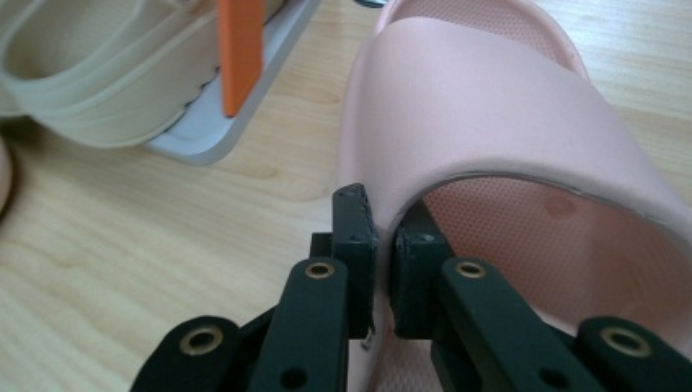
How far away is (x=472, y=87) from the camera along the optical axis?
9.5cm

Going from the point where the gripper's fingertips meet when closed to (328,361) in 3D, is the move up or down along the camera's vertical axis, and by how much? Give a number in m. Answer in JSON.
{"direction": "down", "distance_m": 0.017}

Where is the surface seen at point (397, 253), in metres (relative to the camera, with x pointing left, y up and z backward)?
(-0.012, -0.013, -0.080)

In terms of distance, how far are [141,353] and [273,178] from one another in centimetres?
11.0

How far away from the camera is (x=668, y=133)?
0.180 m

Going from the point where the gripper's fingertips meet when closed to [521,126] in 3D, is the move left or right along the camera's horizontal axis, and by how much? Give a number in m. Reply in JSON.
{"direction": "right", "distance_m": 0.033}

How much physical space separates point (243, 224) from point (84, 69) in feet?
0.351

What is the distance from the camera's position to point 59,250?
20.5 cm

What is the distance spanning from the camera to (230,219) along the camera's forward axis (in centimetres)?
19.6

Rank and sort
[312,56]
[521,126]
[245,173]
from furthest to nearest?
[312,56] > [245,173] > [521,126]

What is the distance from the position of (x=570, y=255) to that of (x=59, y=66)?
269 millimetres

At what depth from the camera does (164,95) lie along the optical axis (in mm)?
199

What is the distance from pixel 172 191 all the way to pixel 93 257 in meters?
0.055

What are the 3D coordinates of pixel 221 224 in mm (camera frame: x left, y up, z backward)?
(69, -16, -196)

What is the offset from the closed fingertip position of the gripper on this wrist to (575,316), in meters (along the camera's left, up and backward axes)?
(-0.073, -0.036, -0.012)

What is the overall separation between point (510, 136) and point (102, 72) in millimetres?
188

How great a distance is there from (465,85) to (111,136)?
0.190 m

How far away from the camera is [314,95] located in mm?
223

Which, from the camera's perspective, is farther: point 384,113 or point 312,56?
point 312,56

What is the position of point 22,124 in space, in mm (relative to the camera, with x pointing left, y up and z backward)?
(231, 50, -252)

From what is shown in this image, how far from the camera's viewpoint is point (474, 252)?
5.58 inches

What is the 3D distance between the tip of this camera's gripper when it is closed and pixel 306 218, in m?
0.083

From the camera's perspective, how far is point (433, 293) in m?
0.075

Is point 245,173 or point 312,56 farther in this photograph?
point 312,56

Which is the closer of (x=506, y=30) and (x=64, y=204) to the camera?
(x=506, y=30)

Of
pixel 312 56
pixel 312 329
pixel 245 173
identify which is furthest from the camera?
pixel 312 56

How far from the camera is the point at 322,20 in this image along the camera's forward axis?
0.819ft
